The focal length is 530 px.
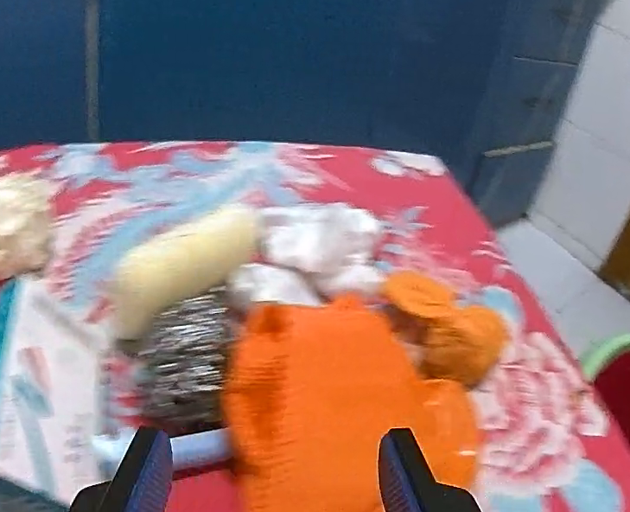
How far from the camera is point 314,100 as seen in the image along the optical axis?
2.555 ft

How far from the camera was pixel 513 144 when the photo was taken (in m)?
1.243

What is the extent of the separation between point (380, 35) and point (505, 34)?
354 mm

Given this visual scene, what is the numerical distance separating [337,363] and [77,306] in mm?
144

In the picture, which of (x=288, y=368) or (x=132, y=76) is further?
(x=132, y=76)

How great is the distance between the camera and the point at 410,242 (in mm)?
339

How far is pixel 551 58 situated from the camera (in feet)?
3.707

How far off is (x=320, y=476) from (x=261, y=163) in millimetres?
268

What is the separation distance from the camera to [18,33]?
1.502ft

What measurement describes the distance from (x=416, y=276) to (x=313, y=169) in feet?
0.495

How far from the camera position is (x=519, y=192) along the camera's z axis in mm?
1407

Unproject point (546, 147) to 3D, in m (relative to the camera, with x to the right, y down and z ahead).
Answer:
(0.640, -0.307, 1.361)

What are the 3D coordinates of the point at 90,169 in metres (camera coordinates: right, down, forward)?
(-0.157, -0.064, 0.351)

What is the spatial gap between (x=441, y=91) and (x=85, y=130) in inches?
25.37

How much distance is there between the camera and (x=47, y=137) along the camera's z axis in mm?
550

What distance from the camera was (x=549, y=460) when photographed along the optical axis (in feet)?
0.724

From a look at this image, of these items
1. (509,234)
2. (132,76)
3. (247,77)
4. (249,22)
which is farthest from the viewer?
(509,234)

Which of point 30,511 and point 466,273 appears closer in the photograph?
point 30,511

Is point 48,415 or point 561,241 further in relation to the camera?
point 561,241

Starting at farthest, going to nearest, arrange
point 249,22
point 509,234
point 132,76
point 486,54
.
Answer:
point 509,234, point 486,54, point 249,22, point 132,76

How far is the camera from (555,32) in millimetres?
1074

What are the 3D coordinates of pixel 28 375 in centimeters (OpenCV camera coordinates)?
(-10.0, 4.1, 16.5)

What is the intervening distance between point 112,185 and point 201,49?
0.346m
